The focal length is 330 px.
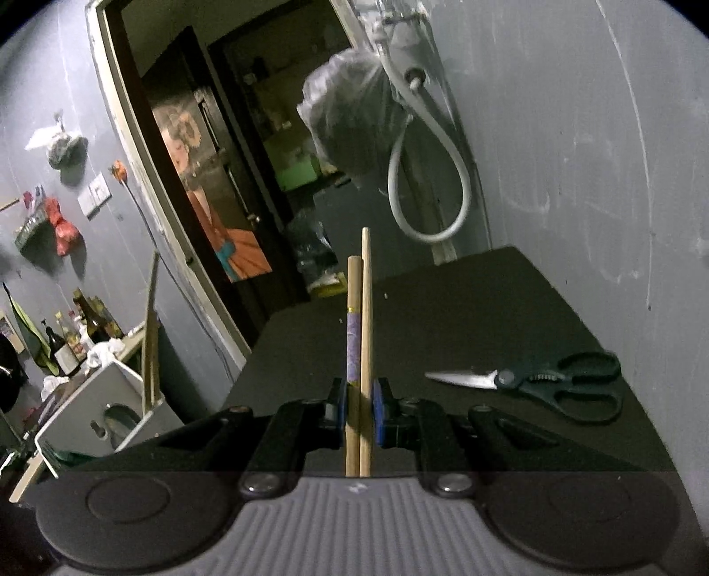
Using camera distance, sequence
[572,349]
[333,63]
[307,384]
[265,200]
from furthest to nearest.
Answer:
[265,200] → [333,63] → [307,384] → [572,349]

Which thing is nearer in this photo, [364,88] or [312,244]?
[364,88]

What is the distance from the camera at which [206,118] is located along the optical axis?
1.355m

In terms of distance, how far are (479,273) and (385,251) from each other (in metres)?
0.731

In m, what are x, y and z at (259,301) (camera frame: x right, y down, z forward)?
(-0.604, -0.054, 1.915)

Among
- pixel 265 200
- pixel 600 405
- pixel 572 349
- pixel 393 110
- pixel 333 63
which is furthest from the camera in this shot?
pixel 265 200

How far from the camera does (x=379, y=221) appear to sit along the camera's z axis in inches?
44.78

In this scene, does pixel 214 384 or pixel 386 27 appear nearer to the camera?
pixel 386 27

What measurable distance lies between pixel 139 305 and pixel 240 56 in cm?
170.6

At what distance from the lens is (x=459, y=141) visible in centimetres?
61.4

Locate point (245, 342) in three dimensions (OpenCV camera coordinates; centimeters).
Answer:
(-39.6, 11.3, 108.9)

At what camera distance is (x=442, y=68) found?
0.503 meters

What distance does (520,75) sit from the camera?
23.3cm

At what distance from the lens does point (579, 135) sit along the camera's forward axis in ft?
0.621

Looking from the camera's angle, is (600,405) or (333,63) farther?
(333,63)

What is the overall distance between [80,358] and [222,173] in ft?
3.744

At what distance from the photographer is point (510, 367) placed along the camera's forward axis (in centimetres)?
29.7

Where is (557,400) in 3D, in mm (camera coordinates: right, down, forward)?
(172, 78, 241)

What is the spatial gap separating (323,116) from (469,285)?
38.8cm

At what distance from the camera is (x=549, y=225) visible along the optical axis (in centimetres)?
33.6

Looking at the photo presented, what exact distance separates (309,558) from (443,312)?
419mm

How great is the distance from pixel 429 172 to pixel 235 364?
857mm

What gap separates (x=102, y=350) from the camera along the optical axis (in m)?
0.817
